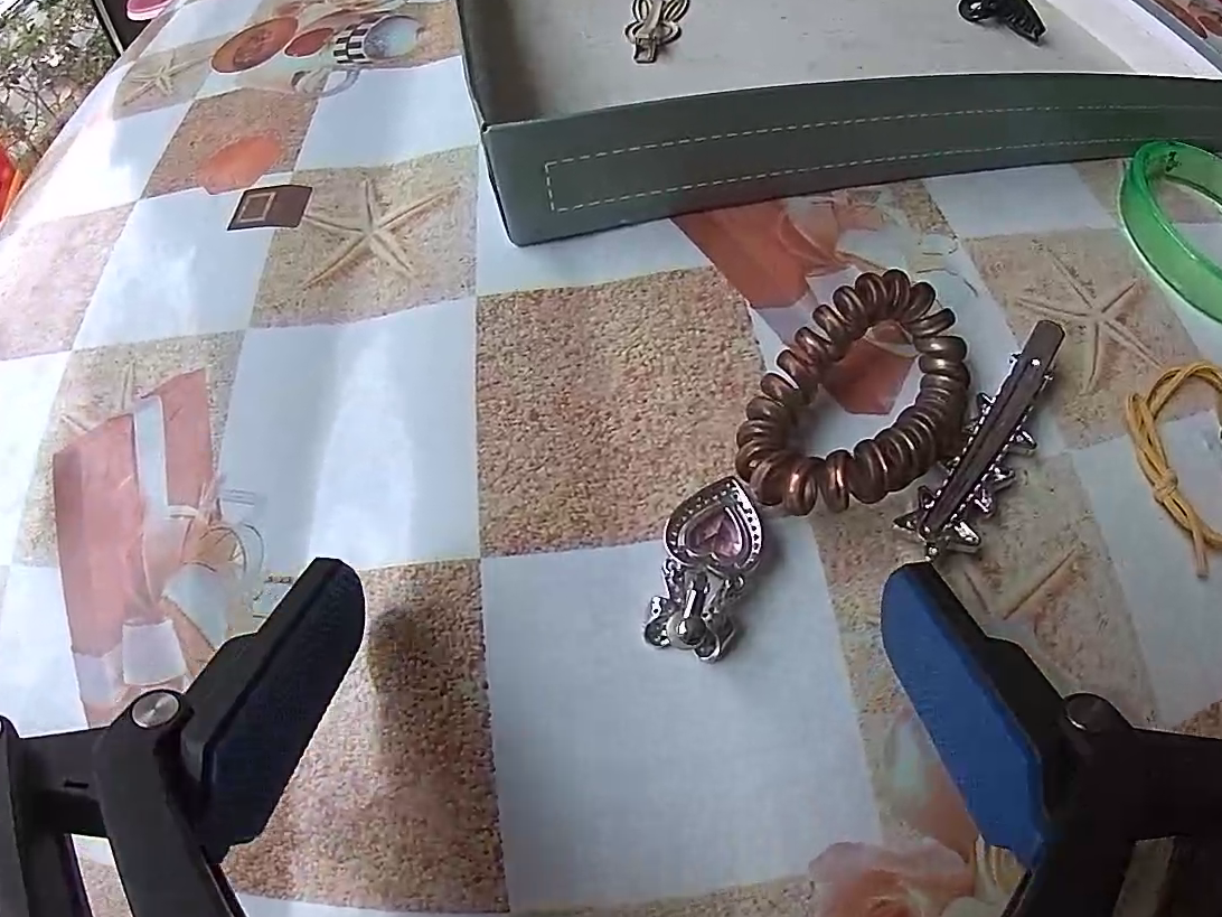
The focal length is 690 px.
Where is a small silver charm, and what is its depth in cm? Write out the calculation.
Pixel: (713, 536)
Opposite edges: (685, 648), (731, 476)
Apparent size = √((731 − 685)² + (648 − 476)²) = 178 px
Real size ≈ 3.2 cm
Depth = focal length × real size / apparent size = 690 × 3.2 / 178 = 12.4 cm
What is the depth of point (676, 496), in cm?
13.1
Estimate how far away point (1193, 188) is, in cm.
17.9
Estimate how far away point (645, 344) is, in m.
0.15
